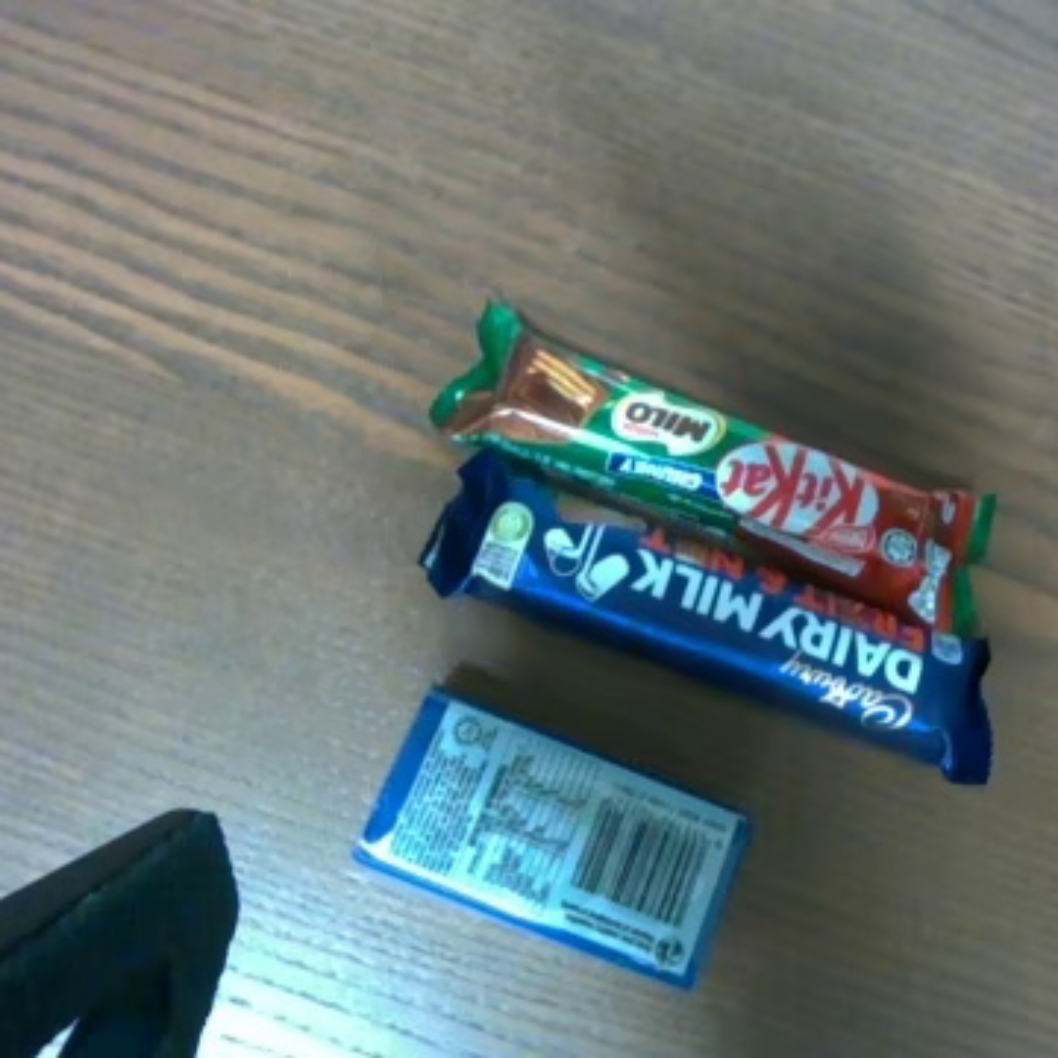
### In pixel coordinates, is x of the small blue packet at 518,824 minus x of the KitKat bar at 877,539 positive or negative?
negative

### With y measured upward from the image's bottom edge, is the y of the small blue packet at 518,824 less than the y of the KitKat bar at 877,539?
yes

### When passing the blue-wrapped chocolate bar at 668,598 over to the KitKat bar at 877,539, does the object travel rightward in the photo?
yes

